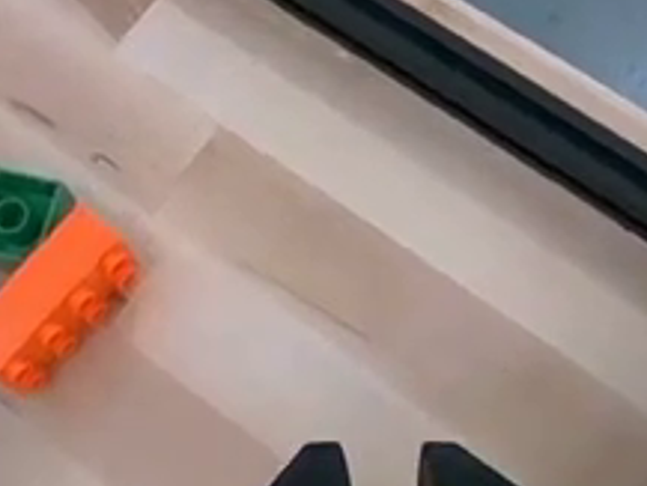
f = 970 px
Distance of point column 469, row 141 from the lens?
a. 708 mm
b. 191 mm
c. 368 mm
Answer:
c.
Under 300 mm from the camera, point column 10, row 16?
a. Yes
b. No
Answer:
b.
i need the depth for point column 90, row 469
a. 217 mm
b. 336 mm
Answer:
b.
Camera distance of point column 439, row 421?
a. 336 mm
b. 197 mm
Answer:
a.
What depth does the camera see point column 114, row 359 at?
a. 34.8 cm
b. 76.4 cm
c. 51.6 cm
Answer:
a.
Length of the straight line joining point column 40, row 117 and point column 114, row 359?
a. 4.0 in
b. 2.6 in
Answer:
a.
